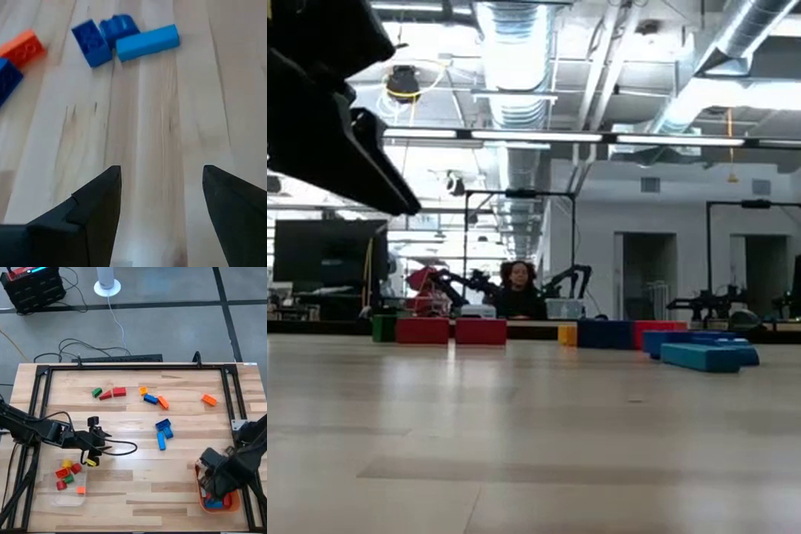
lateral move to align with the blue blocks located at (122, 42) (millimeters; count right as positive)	-32
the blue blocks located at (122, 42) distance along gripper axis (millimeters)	217
